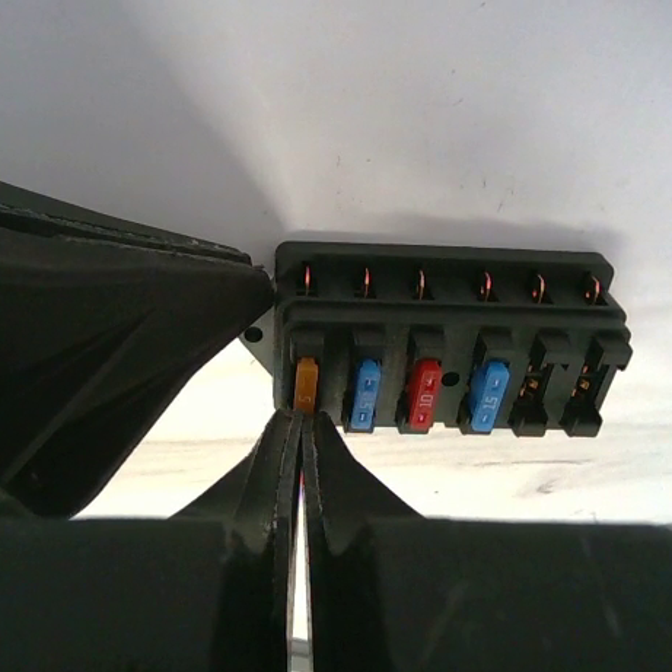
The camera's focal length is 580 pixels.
Prompt: depth of the small orange fuse
Response: 0.140 m.

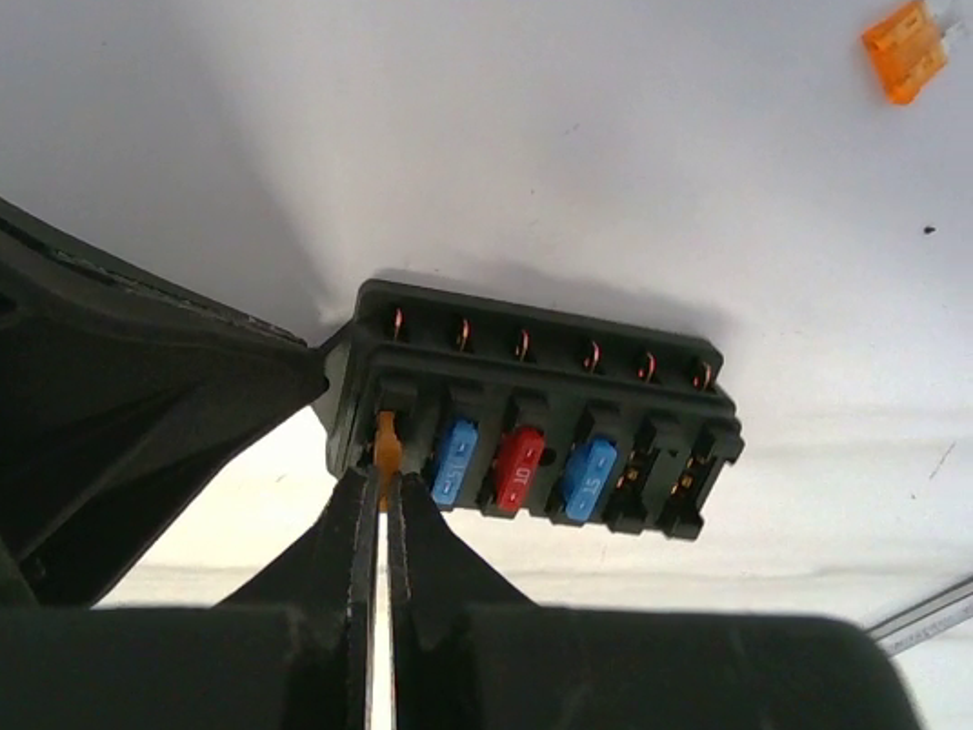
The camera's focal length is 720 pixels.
Prompt: depth of the tiny orange fuse at x=910, y=44
Response: 0.154 m.

